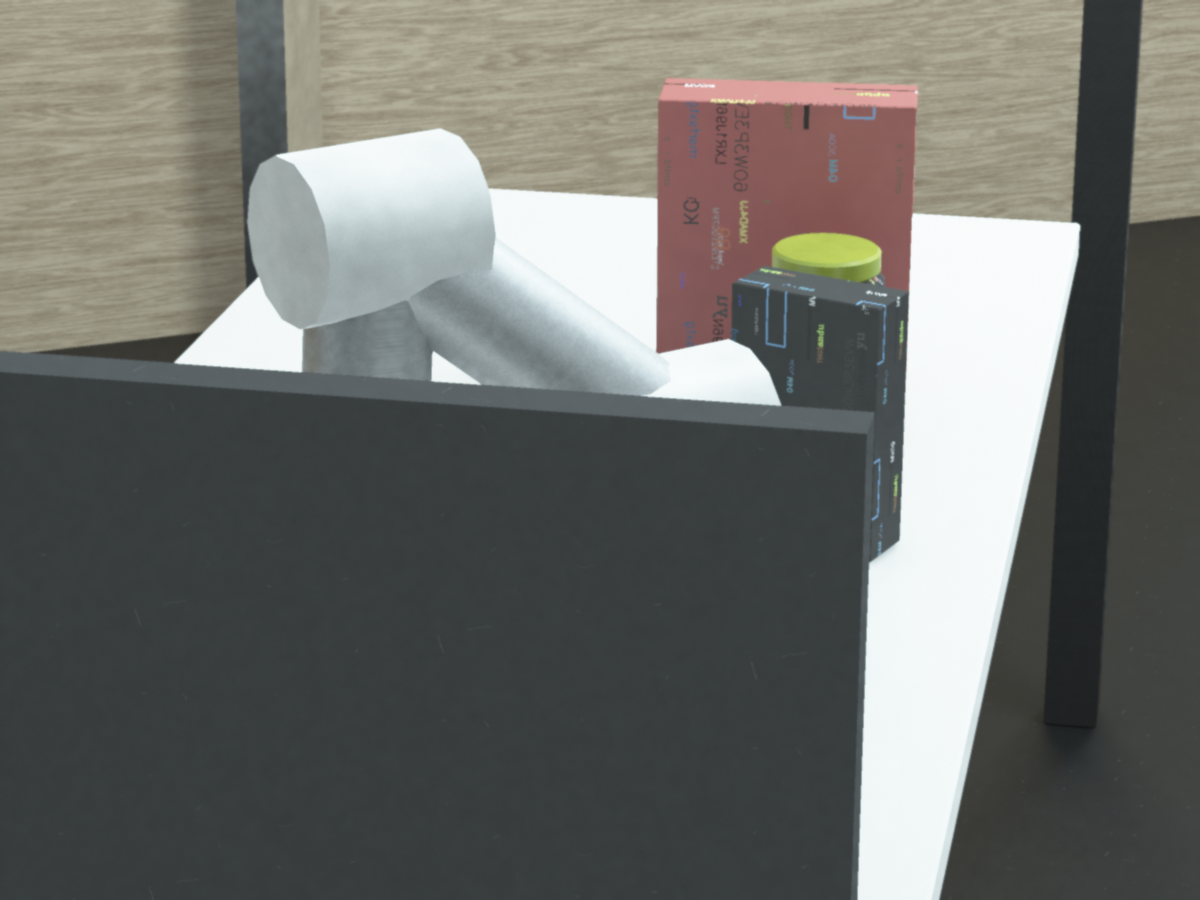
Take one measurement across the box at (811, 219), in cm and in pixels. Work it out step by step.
True span ≈ 16.8 cm
Edges: (657, 215), (912, 223)
Apparent span = √((912 − 657)² + (223 − 215)²) = 255 px
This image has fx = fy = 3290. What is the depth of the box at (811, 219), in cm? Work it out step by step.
Depth = focal length × true span / apparent span = 3290 × 16.8 / 255 = 216.8 cm
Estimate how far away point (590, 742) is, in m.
1.066
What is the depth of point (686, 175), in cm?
216.8
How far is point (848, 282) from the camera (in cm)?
191.6
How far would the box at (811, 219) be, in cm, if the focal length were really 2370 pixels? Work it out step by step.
Depth = focal length × true span / apparent span = 2370 × 16.8 / 255 = 156.1 cm
